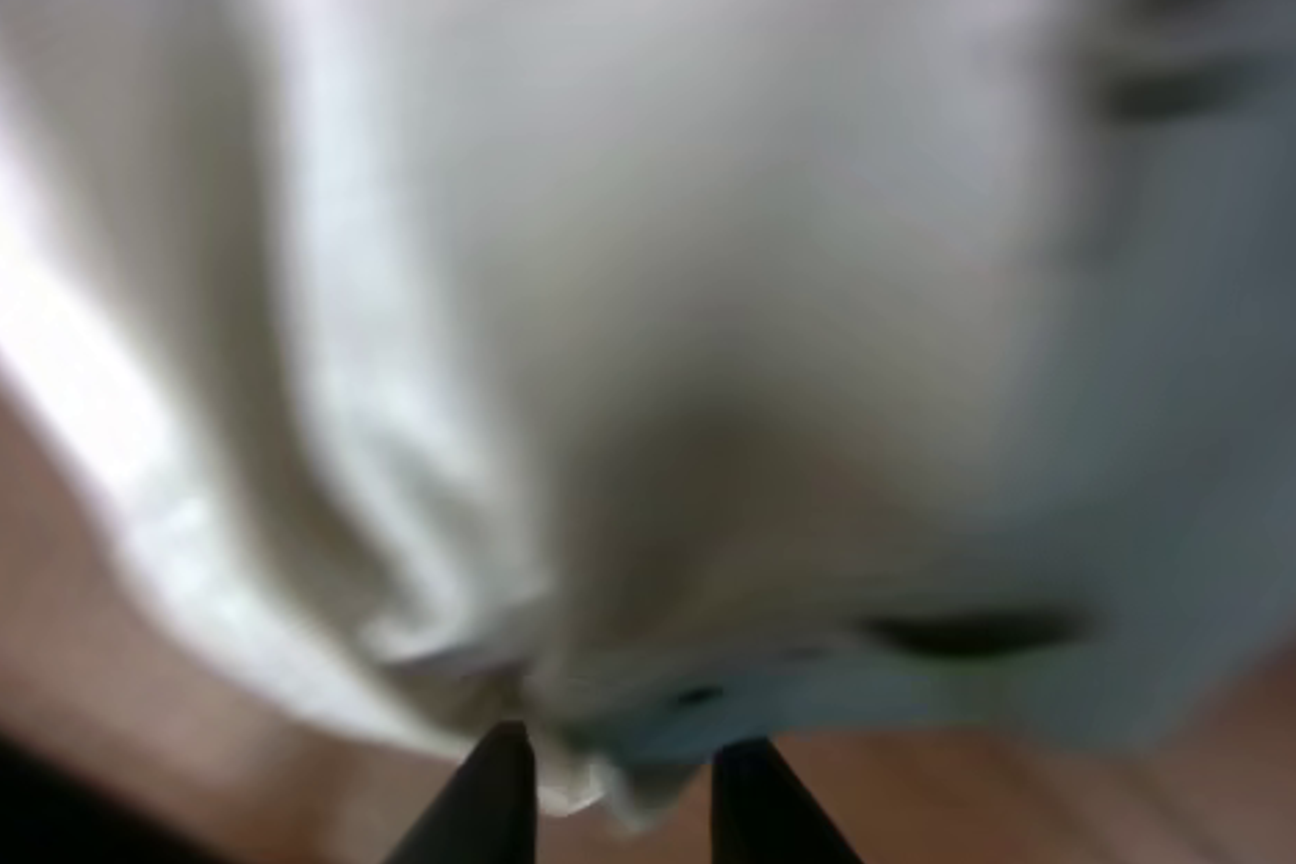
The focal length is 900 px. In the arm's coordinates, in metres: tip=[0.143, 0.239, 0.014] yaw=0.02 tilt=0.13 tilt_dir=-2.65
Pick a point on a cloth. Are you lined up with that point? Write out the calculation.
Cloth: pixel (685, 358)
Going straight down, the gripper lands at: (648, 638)
Gap right in the picture: about 0.004 m
Gap up in the picture: about 0.037 m
Picture right, in the arm's axes = (cos(yaw), sin(yaw)) = (cos(0.02), sin(0.02)) = (1.000, 0.020)
Picture up, in the arm's axes = (-sin(yaw), cos(yaw)) = (-0.020, 1.000)
Move = gap right * picture right + gap up * picture up = 0.004 * (1.000, 0.020) + 0.037 * (-0.020, 1.000) = (0.003, 0.037) m
New position = tip + move = (0.143, 0.239) + (0.003, 0.037) = (0.146, 0.276) m
Distance to move = sqrt(0.003^2 + 0.037^2) = 0.037 m
Lined up (within 0.02 m)? 0.037 >= 0.02, so no
